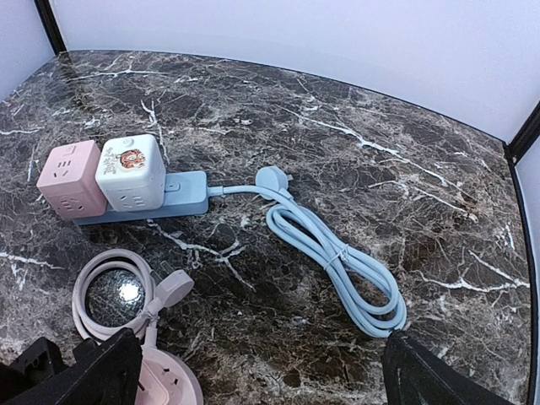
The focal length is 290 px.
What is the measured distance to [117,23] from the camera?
54.0 centimetres

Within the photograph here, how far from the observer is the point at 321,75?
510 mm

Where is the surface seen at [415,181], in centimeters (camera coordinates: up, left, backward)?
(2.9, -20.6, -35.0)

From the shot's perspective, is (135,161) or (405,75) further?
(405,75)

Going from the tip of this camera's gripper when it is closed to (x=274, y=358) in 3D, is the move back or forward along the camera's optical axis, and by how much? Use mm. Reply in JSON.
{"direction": "forward", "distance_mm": 141}

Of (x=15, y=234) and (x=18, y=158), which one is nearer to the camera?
(x=15, y=234)

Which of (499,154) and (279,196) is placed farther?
(499,154)

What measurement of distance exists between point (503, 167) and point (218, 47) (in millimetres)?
588

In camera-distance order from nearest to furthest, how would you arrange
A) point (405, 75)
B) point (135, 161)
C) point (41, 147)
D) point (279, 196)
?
point (135, 161) < point (279, 196) < point (41, 147) < point (405, 75)

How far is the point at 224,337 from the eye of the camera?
245 mm

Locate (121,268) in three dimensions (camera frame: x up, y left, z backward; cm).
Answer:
(-7.0, 14.9, -27.9)

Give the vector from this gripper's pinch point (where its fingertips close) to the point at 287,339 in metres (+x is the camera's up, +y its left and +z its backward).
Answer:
(-0.073, -0.023, -0.151)

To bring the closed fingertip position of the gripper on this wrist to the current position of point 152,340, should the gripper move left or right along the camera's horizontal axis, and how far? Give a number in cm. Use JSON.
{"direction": "left", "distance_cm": 9.8}

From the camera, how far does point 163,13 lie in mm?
497

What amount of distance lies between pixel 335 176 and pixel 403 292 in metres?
0.162

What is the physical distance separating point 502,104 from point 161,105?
615 mm

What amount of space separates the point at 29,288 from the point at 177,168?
24.4cm

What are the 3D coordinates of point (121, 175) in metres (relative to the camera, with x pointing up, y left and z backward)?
(0.025, 0.126, -0.238)

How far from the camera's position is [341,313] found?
0.258 meters

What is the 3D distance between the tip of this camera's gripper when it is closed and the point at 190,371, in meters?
0.147

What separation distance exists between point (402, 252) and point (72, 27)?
913 millimetres

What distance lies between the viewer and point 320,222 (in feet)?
0.960

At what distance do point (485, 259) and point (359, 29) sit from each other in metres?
0.403

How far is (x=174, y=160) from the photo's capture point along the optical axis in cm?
36.3

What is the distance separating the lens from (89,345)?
153 mm

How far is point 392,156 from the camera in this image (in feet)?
1.231

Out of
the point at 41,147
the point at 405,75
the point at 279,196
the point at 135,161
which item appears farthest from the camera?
the point at 405,75
